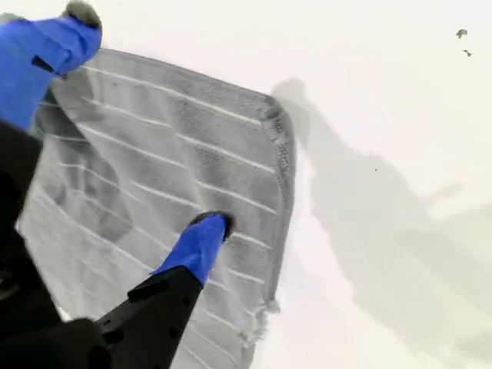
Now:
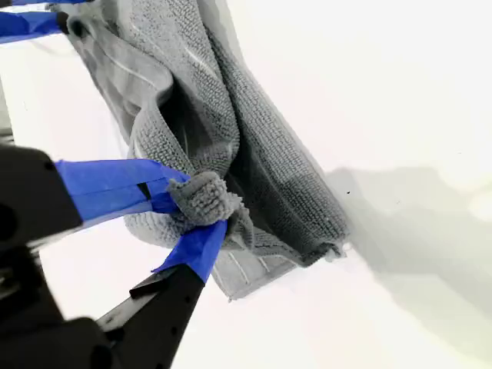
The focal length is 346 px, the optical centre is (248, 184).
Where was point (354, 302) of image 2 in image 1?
out of view
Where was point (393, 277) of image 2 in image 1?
out of view
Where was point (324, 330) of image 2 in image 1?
out of view
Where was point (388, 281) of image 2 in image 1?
out of view
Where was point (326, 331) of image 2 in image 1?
out of view
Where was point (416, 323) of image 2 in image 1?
out of view
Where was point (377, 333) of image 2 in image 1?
out of view
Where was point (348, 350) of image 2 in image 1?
out of view
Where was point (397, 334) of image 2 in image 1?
out of view
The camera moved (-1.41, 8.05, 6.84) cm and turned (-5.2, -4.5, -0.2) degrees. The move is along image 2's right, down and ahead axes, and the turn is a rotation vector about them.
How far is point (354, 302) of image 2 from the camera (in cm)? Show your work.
Match in image 1: out of view, so can't triangulate
Depth by eye ≈ 19.4 cm
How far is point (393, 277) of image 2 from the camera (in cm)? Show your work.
Match in image 1: out of view, so can't triangulate
Depth by eye ≈ 17.7 cm
